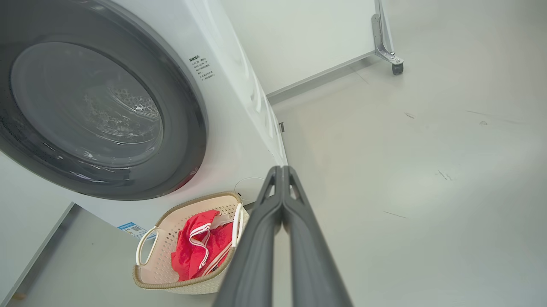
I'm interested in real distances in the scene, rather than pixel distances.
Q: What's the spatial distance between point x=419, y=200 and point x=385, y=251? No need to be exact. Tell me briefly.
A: Looks like 14 cm.
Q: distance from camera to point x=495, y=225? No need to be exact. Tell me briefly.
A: Estimated at 37 cm.
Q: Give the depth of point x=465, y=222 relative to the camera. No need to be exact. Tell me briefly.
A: The camera is 40 cm from point x=465, y=222.
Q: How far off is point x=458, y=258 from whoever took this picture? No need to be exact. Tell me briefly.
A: Close to 36 cm.
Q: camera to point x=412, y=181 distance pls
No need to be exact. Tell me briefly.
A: Approximately 50 cm.
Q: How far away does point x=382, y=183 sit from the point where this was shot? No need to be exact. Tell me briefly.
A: 53 cm.
